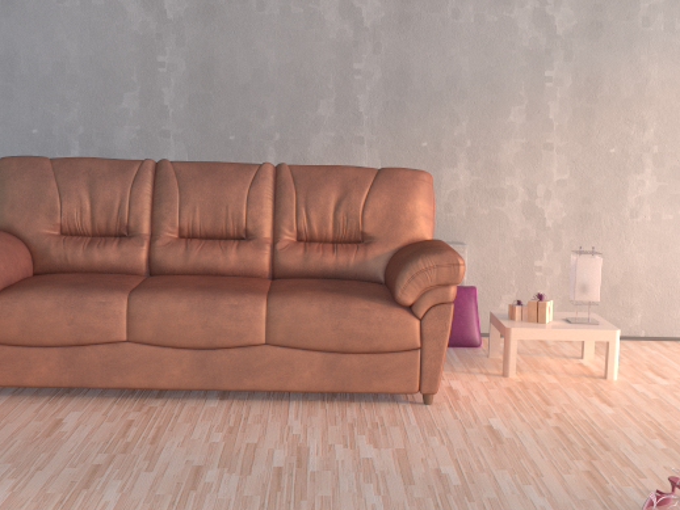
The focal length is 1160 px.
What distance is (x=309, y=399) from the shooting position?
16.1 ft

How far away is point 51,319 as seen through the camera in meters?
4.72

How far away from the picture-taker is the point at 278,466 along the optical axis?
3.90 m

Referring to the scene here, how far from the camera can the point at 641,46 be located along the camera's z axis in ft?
21.0

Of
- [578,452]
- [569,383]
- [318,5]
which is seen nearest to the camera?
[578,452]

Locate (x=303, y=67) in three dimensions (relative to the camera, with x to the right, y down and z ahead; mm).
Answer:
(-192, -1012, 6387)

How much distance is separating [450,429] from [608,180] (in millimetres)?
2555

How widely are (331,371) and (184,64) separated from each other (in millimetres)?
2324

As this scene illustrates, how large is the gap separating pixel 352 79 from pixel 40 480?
3.34 m

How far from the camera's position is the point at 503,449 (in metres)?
4.17

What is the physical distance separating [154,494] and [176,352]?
126cm

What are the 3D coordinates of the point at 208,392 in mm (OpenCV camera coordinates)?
(-562, 589, 4977)

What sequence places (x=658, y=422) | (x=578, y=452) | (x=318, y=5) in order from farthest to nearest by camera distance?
1. (x=318, y=5)
2. (x=658, y=422)
3. (x=578, y=452)

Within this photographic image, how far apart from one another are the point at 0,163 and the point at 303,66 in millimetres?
1735

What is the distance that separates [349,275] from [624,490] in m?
1.99

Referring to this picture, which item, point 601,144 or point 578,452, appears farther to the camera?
point 601,144

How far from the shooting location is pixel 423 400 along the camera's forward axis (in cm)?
485

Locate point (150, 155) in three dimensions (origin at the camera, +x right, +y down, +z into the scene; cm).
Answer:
(-103, -54, 642)

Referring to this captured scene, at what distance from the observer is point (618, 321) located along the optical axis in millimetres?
6569

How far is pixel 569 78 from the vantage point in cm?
642

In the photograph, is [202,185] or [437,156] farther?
[437,156]

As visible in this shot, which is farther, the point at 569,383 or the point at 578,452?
the point at 569,383

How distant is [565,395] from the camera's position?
5.09 m
